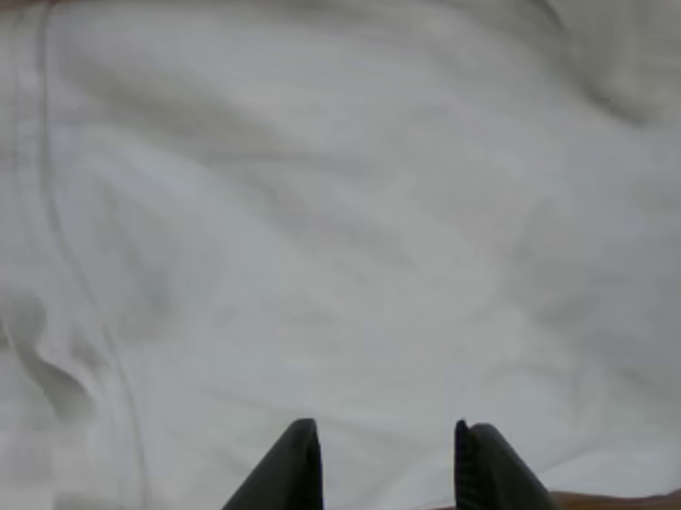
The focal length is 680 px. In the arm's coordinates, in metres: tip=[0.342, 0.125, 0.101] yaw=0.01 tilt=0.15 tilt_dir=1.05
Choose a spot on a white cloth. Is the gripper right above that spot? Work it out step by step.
White cloth: pixel (352, 198)
Where the gripper would land: (377, 221)
Gap right in the picture ≈ -0.007 m
Gap up in the picture ≈ 0.007 m
Picture right, in the arm's axes = (cos(yaw), sin(yaw)) = (cos(0.01), sin(0.01)) = (1.000, 0.010)
Picture up, in the arm's axes = (-sin(yaw), cos(yaw)) = (-0.010, 1.000)
Move = gap right · picture right + gap up · picture up = -0.007 · (1.000, 0.010) + 0.007 · (-0.010, 1.000) = (-0.007, 0.007) m
Goal = tip + move = (0.342, 0.125) + (-0.007, 0.007) = (0.335, 0.132) m
Distance to move = √((-0.007)² + 0.007²) = 0.010 m
Lined up (within 0.02 m)? 0.010 < 0.02, so yes
